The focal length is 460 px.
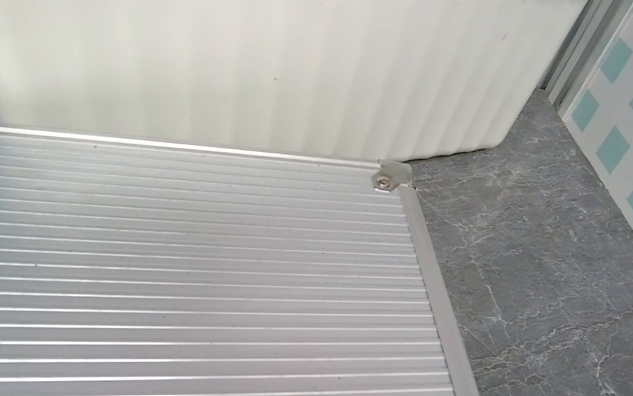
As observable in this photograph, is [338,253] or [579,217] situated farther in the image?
[579,217]

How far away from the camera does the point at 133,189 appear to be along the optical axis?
17.4cm

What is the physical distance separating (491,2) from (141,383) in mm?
231

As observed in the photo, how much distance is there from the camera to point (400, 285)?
16.5cm

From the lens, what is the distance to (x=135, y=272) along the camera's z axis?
0.491 feet

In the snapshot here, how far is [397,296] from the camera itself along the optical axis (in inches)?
6.35

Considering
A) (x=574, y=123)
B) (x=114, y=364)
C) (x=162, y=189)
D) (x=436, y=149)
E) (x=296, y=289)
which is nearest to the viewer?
(x=114, y=364)

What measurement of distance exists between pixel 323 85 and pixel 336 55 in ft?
0.053

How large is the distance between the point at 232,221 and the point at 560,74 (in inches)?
16.56

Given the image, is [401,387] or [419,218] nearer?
[401,387]

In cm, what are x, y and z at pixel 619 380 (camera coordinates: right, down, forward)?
(15.9, 8.9, 22.7)

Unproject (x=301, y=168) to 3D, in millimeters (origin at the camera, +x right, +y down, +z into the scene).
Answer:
(-6, -11, 201)

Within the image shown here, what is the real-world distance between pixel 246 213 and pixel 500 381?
0.146 m

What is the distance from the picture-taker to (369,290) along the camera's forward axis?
0.161m

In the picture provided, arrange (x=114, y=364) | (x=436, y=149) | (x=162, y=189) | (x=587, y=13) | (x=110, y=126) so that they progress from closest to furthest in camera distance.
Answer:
(x=114, y=364)
(x=162, y=189)
(x=110, y=126)
(x=436, y=149)
(x=587, y=13)

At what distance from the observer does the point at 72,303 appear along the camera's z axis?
0.138m

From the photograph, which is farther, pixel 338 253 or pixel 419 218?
pixel 419 218

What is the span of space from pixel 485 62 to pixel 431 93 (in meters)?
0.036

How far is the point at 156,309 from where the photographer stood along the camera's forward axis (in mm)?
141

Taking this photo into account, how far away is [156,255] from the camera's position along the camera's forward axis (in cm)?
15.6

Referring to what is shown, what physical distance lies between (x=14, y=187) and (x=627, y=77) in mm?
466

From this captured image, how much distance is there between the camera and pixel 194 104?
222 mm

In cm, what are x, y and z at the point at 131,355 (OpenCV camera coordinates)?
(-5.2, 4.2, 13.0)
